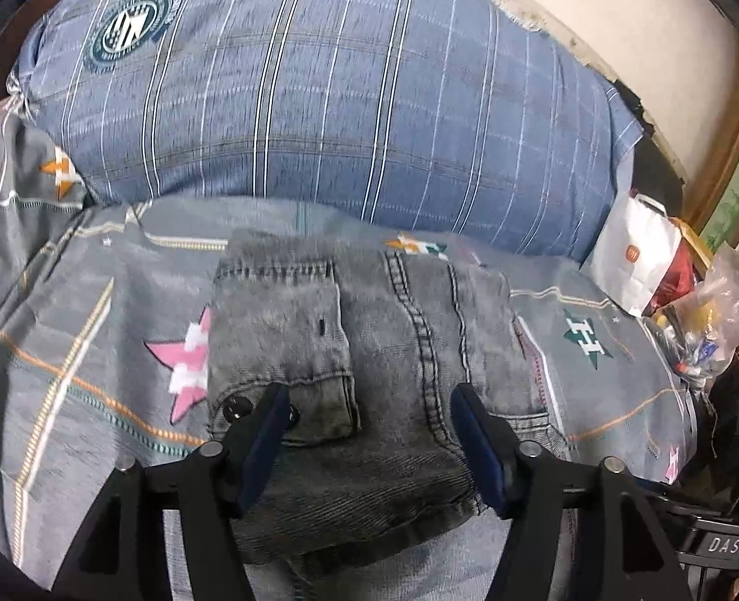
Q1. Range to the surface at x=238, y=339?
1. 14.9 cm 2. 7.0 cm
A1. 1.

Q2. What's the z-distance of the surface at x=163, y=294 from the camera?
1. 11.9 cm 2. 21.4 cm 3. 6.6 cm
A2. 2.

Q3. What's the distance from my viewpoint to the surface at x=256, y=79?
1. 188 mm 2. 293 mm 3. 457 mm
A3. 2.

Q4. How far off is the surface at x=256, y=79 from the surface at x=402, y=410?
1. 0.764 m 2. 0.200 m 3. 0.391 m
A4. 3.

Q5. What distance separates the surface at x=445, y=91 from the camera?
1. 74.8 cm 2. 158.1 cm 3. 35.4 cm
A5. 3.

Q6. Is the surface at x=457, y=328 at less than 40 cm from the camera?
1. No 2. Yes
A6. 2.

